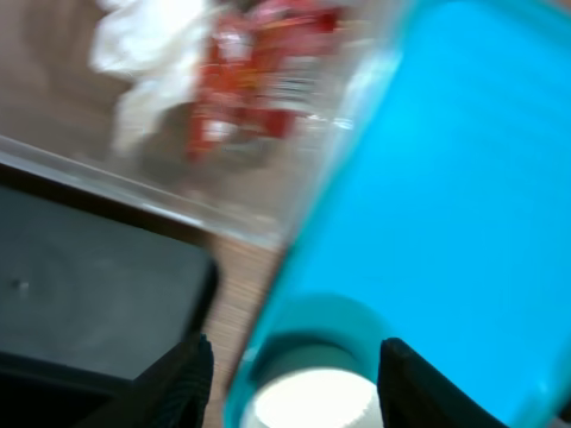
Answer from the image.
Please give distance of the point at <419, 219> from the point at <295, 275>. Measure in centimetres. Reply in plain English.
I'd say 10.5 centimetres.
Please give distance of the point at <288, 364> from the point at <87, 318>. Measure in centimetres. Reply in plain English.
I'd say 16.2 centimetres.
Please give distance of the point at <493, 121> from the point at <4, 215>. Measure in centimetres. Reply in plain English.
I'd say 34.8 centimetres.
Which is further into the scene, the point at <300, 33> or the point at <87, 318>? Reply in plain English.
Looks like the point at <87, 318>.
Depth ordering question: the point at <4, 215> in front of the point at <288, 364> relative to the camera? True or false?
true
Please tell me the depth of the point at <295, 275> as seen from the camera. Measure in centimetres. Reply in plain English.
Approximately 30.3 centimetres.
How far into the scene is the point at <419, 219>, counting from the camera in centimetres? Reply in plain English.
It's roughly 29.5 centimetres from the lens.
